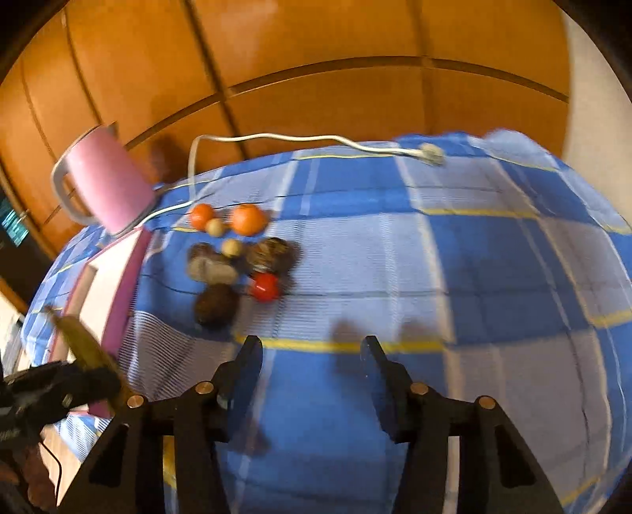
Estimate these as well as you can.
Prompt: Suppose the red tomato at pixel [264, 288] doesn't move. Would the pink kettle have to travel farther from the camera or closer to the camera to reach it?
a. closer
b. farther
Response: a. closer

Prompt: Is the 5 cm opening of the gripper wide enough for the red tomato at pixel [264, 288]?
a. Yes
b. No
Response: a. Yes

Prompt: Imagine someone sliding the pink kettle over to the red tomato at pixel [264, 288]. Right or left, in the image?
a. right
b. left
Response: a. right

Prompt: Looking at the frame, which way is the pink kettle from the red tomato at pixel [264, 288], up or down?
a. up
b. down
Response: a. up

